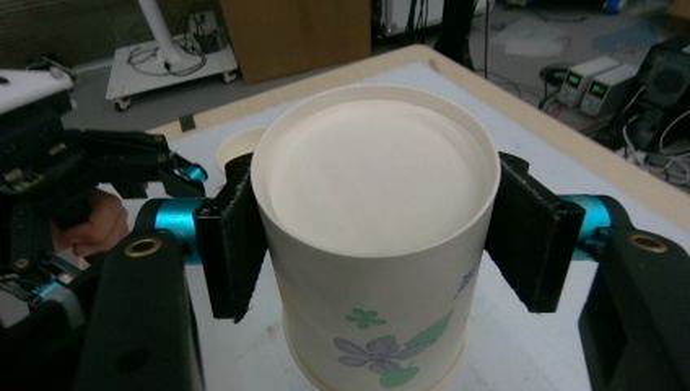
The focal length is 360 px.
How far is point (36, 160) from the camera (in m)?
0.218
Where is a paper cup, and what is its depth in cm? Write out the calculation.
Position in the image: (375, 165)
Endpoints: (268, 235), (484, 239)
Apparent span = sqrt((484 - 268)^2 + (239 - 235)^2) = 216 px
Real span ≈ 5.0 cm
Distance = focal length * real span / apparent span = 360 * 5.0 / 216 = 8.3 cm
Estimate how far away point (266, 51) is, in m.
1.828
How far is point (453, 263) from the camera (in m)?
0.077
